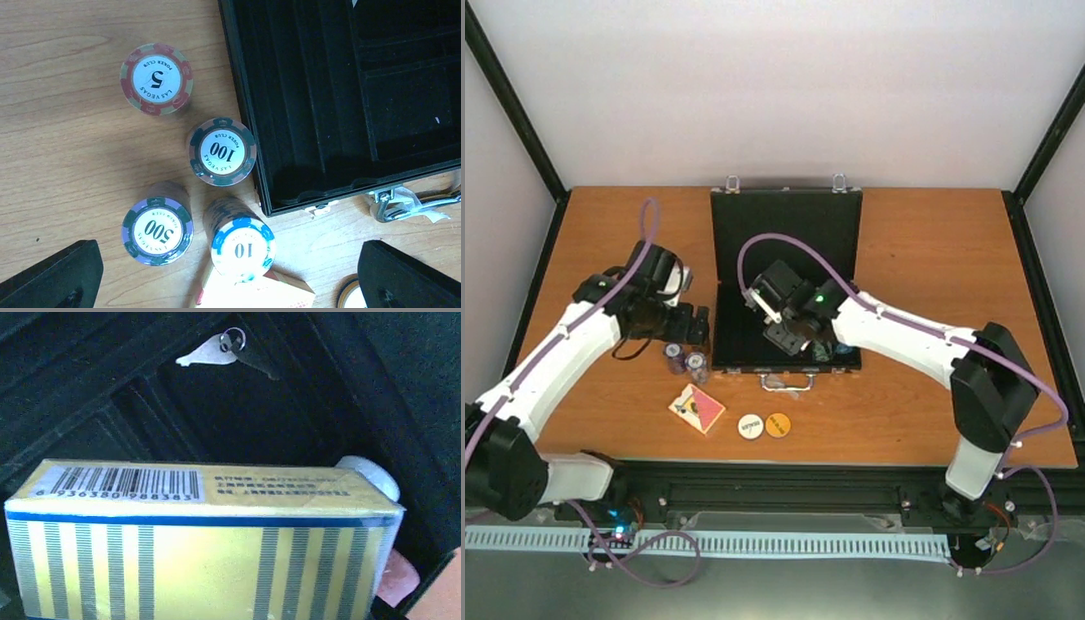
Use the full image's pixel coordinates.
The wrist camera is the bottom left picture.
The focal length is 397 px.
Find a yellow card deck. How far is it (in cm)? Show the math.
Location: (199, 566)
Edge pixels: (19, 583), (380, 581)
Size in the image = √((380 - 19)² + (583 - 581)²) = 361 px
Physical size ≈ 6.8 cm
Depth = focal length × physical size / size in the image = 397 × 6.8 / 361 = 7.5 cm
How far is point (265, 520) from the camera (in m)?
0.070
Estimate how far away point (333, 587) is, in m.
0.074
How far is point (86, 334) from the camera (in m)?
0.184
